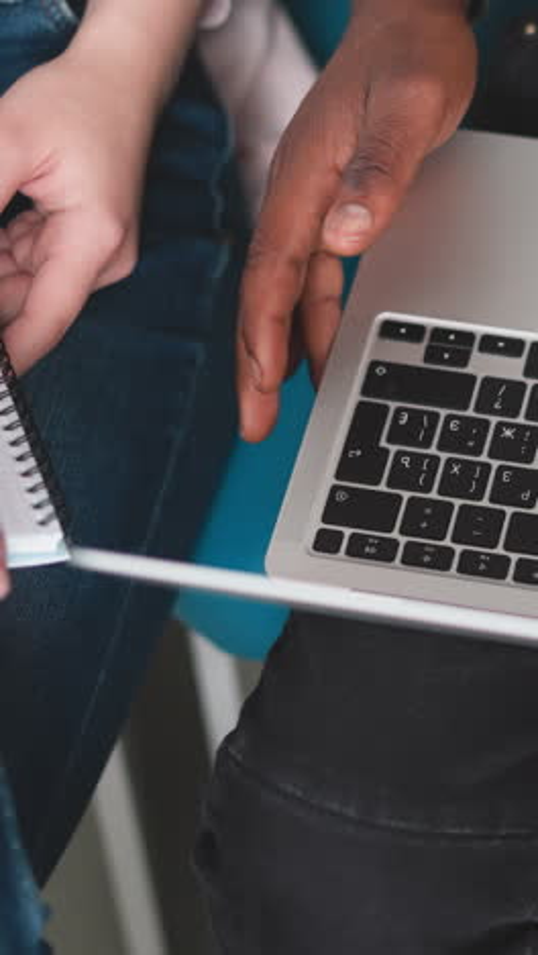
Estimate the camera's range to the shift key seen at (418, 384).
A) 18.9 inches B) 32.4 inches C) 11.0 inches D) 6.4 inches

B)

